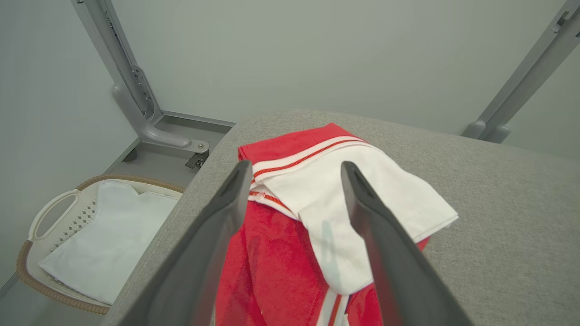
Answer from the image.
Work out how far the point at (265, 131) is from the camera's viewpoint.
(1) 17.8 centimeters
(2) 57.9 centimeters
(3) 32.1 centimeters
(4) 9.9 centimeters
(3) 32.1 centimeters

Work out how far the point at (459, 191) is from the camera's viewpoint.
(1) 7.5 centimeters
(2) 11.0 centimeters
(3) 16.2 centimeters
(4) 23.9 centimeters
(4) 23.9 centimeters

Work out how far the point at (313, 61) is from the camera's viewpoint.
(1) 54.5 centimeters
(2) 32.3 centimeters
(1) 54.5 centimeters

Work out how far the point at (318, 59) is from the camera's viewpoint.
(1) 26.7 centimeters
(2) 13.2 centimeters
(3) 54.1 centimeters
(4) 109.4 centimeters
(3) 54.1 centimeters

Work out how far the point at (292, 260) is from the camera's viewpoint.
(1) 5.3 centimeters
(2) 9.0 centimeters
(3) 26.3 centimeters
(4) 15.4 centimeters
(4) 15.4 centimeters

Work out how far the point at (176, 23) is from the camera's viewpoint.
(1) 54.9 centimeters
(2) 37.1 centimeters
(1) 54.9 centimeters

